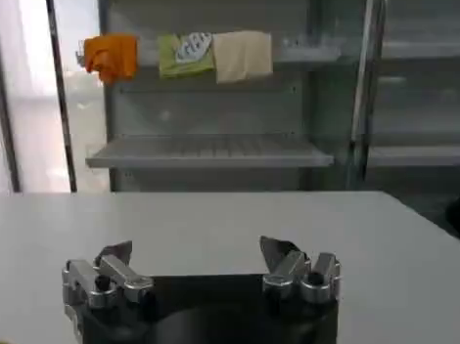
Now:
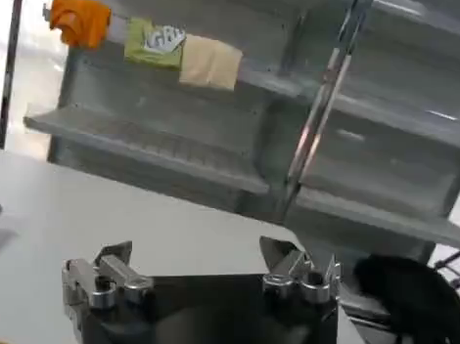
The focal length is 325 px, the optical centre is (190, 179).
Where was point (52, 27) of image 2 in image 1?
[89, 71]
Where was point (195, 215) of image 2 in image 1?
[287, 202]
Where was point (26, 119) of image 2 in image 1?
[87, 160]
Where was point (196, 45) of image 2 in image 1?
[224, 42]
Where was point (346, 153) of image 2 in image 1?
[402, 100]
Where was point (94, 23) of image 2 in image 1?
[125, 54]
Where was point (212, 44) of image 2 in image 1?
[240, 36]
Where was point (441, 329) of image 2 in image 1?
out of view
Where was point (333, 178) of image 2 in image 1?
[394, 129]
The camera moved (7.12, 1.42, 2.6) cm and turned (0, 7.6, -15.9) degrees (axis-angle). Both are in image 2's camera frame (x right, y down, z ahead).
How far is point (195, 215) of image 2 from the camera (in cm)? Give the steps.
Same point in image 1: (287, 202)
Lens distortion: small
Corrected for the turn = (287, 202) rotated by (0, -7.6, 15.9) degrees = (233, 220)
Parallax in x = 233 - 195 = 38 px
Pixels from centre = 233 - 190 = 43 px
Depth = (focal length * move right - pixels from centre * move ahead) / parallax = (325 * 7.12 - 43 * 2.6) / 38 = (2314 - 111.8) / 38 = 2202.2 / 38 = 58.0 cm
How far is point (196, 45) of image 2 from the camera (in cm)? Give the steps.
Same point in image 1: (224, 42)
Lens distortion: small
Corrected for the turn = (224, 42) rotated by (0, -7.6, 15.9) degrees = (217, 52)
Parallax in x = 217 - 196 = 21 px
Pixels from centre = 217 - 190 = 27 px
Depth = (focal length * move right - pixels from centre * move ahead) / parallax = (325 * 7.12 - 27 * 2.6) / 21 = (2314 - 70.2) / 21 = 2243.8 / 21 = 106.8 cm
